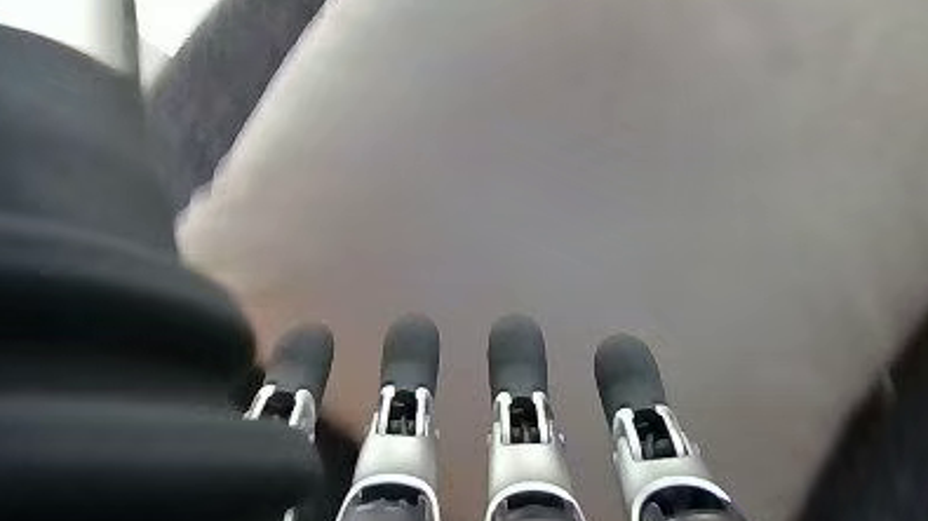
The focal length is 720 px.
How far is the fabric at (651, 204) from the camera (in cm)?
36.1
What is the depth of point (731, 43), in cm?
34.9
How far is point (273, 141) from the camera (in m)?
0.401
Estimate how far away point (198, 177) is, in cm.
53.3
